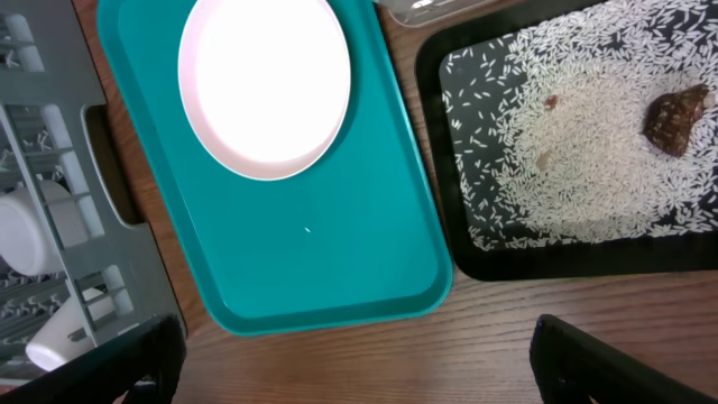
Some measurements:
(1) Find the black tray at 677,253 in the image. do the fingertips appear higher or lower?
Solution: In the image, the fingertips appear lower than the black tray at 677,253.
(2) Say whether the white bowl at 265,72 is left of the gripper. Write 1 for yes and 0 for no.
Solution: 1
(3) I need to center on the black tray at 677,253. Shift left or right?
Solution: Right, as far as I can tell.
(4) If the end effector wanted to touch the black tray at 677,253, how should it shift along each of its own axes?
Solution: Using the gripper's own axes, the move from the fingertips to the black tray at 677,253 is 0.224 metres to the right, 0.067 metres down and 0.144 metres forward.
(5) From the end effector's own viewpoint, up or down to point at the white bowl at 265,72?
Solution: It has to go up to point at the white bowl at 265,72.
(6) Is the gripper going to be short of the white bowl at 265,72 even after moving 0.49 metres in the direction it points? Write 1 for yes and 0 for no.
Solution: 0
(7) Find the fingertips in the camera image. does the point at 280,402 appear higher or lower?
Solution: In the camera image, the point at 280,402 appears lower than the fingertips.
